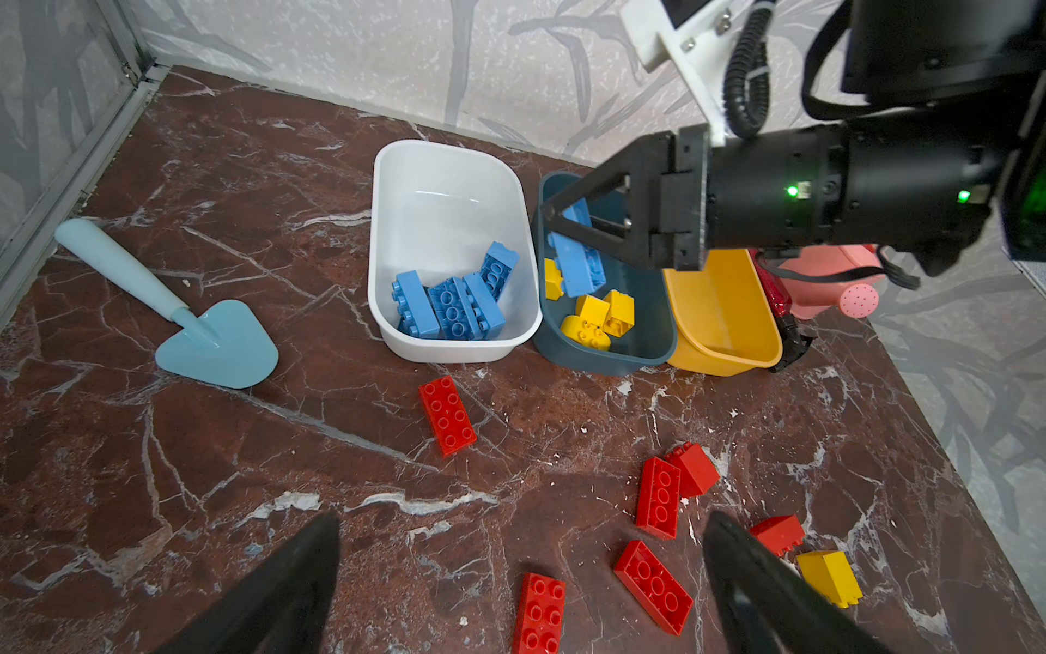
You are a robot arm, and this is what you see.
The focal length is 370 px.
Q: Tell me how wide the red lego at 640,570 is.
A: ~3.8 centimetres.
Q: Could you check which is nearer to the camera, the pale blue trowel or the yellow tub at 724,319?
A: The pale blue trowel.
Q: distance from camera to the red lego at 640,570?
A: ~32.8 centimetres.
